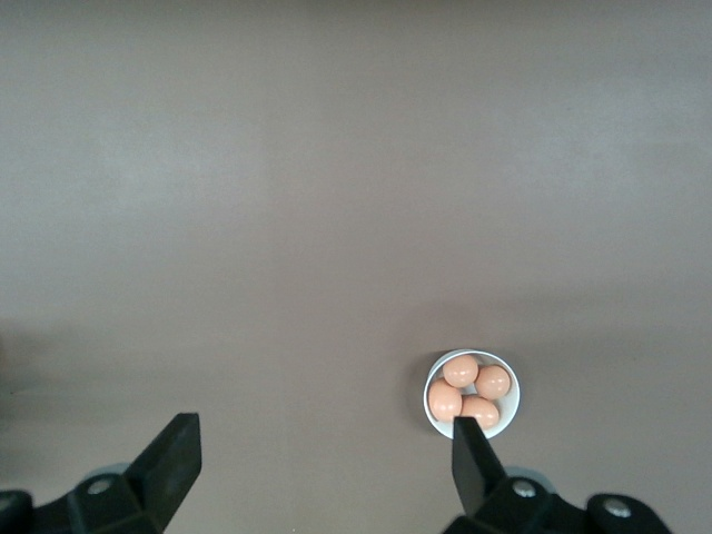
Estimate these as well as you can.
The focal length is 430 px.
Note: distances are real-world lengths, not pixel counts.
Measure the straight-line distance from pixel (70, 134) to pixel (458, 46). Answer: Approximately 0.492 m.
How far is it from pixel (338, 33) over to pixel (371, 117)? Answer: Approximately 0.106 m.
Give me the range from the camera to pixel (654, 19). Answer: Approximately 0.513 m.
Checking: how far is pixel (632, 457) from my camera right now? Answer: Approximately 0.580 m.
